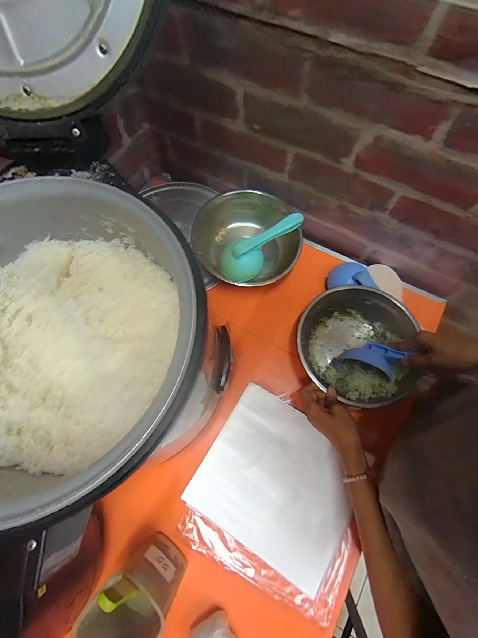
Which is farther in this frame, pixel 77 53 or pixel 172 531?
pixel 172 531

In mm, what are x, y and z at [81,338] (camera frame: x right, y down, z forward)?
(-240, 31, 417)

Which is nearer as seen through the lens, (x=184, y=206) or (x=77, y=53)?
(x=77, y=53)

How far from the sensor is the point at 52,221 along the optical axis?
384 millimetres

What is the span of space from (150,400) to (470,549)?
0.324 meters

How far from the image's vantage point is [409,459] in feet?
0.995

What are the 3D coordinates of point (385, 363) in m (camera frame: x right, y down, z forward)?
(0.259, 0.080, 0.467)

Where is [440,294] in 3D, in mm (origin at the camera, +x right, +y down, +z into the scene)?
(467, -53, 613)

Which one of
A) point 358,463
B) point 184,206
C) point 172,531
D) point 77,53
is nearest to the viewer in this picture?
point 77,53

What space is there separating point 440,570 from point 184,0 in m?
0.756

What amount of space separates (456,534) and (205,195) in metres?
0.769

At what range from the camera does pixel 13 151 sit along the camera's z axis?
0.336 m

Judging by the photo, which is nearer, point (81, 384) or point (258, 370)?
point (81, 384)

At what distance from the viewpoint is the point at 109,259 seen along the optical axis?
425 mm

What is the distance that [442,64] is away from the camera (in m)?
0.322

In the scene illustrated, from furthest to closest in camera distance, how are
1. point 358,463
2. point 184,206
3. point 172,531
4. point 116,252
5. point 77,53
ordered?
1. point 184,206
2. point 172,531
3. point 116,252
4. point 358,463
5. point 77,53

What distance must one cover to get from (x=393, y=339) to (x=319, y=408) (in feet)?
0.765

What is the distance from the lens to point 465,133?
364mm

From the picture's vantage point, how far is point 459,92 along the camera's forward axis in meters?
0.334

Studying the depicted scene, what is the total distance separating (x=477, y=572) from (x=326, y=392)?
0.970 ft

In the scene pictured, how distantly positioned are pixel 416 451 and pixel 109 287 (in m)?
0.469

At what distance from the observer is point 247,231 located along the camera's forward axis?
67.9 cm

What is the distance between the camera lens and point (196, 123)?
0.596 metres
